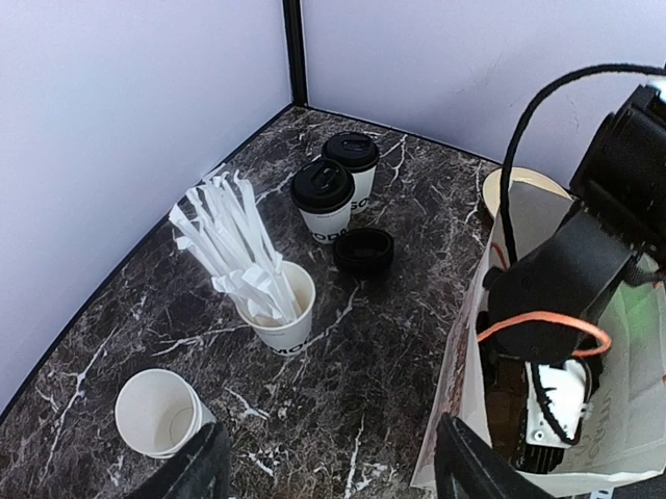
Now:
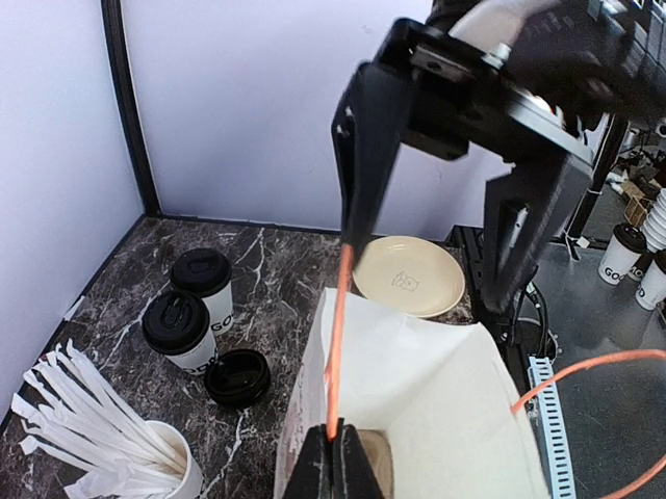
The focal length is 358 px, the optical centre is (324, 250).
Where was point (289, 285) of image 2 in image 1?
[423, 187]
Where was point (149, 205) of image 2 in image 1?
[297, 97]
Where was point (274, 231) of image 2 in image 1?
[416, 139]
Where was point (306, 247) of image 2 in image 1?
[443, 160]
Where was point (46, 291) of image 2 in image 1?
[192, 151]
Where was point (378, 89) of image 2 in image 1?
moved
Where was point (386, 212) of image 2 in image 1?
[521, 148]
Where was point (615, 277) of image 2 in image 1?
out of view
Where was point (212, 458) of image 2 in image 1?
[321, 317]
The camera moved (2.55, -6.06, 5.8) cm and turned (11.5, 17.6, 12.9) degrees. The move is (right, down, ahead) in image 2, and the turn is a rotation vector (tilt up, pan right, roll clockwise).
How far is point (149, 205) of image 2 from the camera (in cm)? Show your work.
Same point in image 1: (297, 97)
Lens distortion: too large to triangulate
Estimated depth ≈ 81.2 cm
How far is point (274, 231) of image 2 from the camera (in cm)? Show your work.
Same point in image 1: (416, 139)
Lens distortion: too large to triangulate
Estimated depth ≈ 72.6 cm
